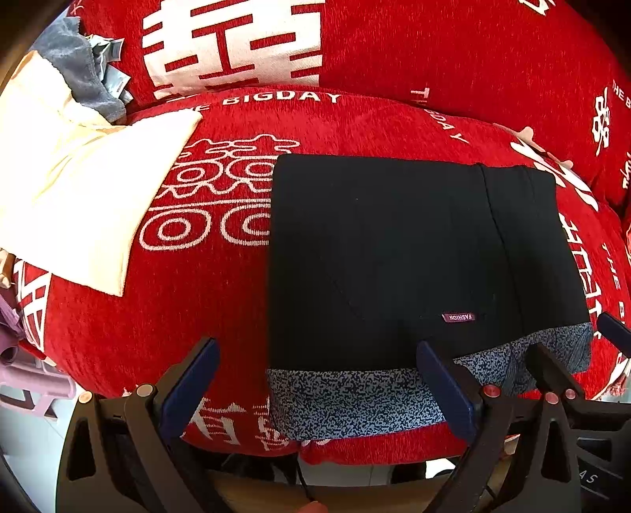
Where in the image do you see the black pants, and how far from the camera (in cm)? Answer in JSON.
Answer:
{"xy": [414, 257], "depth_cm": 13.7}

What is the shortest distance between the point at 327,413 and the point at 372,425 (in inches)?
1.02

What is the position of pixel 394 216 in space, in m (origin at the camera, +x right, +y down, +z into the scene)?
(0.050, -0.034, 0.152)

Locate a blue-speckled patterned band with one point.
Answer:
(355,399)

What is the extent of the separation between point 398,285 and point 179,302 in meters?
0.17

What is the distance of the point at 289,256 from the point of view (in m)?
0.14

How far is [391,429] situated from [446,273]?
95 mm

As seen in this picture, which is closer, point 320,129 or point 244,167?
point 244,167

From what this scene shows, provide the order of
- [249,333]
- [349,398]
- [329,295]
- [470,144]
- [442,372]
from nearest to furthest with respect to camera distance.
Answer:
[442,372], [349,398], [329,295], [249,333], [470,144]

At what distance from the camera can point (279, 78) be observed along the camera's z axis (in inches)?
13.59

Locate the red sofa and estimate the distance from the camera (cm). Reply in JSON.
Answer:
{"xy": [197, 316], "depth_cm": 17.7}

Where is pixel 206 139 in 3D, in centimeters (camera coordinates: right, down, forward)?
(-14.6, -17.0, 26.4)

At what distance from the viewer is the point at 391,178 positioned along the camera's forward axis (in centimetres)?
16.8

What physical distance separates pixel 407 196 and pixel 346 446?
0.21 meters

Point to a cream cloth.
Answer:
(79, 190)

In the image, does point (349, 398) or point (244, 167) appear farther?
point (244, 167)

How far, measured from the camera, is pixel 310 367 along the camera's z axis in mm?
115

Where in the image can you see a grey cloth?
(75, 83)

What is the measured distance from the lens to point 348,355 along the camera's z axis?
0.381ft

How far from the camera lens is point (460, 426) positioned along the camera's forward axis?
0.06 m

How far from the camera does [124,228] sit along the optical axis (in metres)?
0.19

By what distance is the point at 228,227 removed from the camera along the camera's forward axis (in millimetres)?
208
